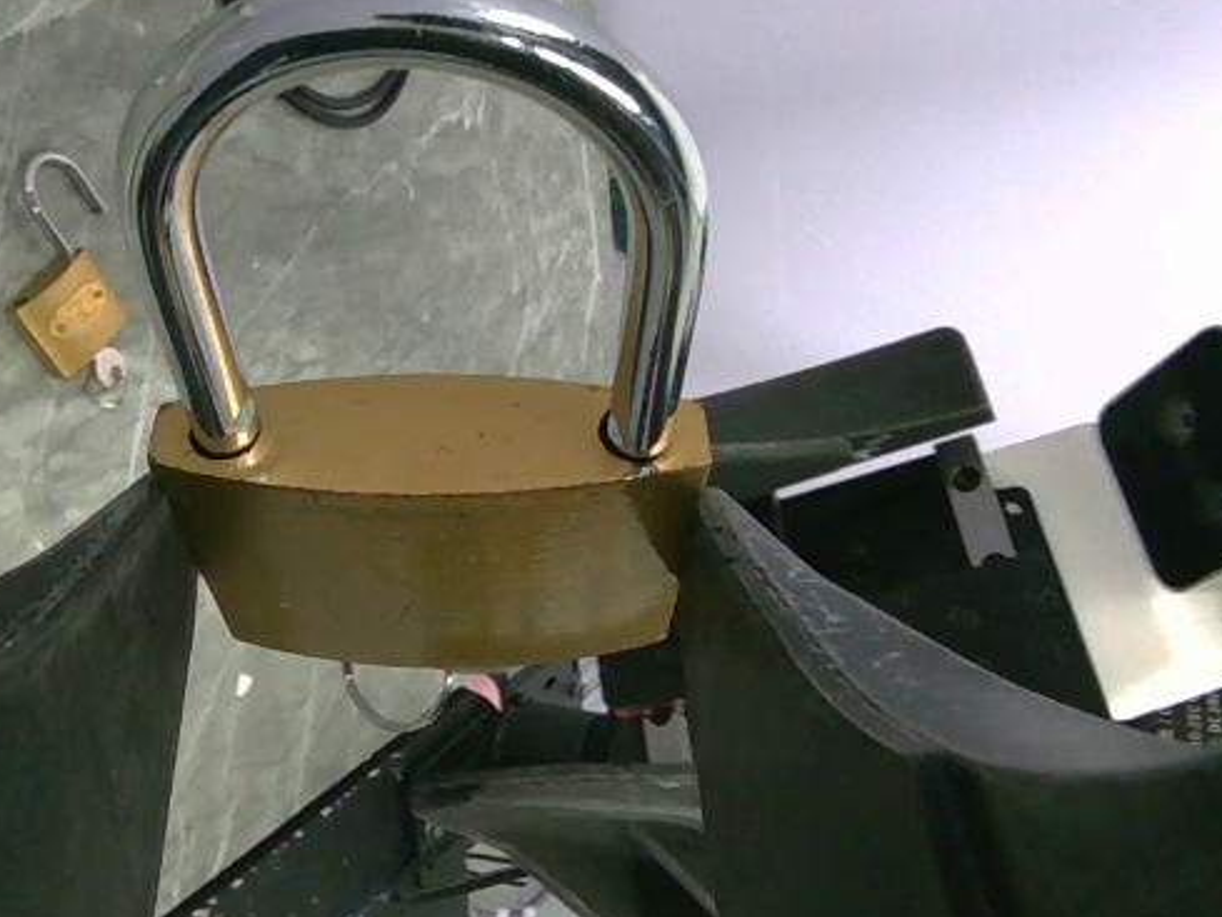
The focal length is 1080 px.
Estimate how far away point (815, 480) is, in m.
0.250
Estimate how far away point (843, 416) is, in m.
0.223
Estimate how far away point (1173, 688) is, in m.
0.208
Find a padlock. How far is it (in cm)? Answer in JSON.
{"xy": [436, 520], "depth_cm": 12.0}
